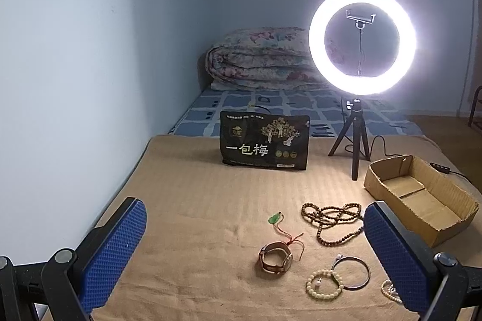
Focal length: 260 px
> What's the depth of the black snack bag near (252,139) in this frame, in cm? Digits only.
69.1
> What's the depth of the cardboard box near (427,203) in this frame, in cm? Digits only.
50.8
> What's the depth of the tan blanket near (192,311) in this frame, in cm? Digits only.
32.2
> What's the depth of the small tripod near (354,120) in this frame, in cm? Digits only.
64.6
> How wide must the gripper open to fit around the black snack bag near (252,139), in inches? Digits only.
5.6
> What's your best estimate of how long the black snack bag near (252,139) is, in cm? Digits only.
23.4
